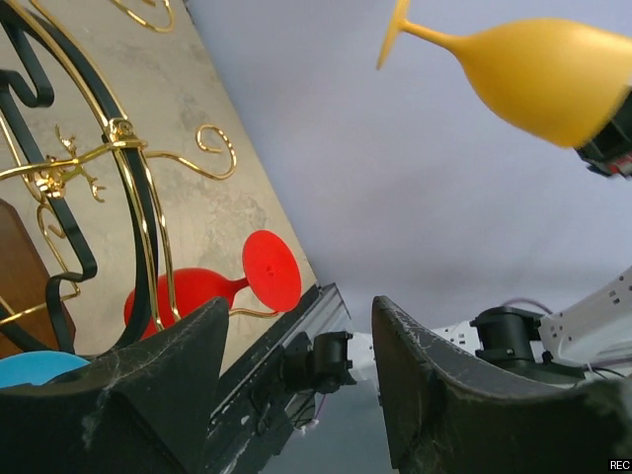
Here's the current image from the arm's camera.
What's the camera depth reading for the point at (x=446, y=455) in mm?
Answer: 64
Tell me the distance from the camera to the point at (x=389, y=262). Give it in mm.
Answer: 869
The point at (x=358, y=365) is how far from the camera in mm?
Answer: 579
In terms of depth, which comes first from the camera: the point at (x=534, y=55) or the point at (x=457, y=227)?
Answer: point at (x=534, y=55)
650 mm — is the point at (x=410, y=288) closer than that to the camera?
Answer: no
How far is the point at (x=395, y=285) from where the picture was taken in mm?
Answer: 883
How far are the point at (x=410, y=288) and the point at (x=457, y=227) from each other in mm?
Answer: 179
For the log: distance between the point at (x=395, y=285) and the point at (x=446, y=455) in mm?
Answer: 836
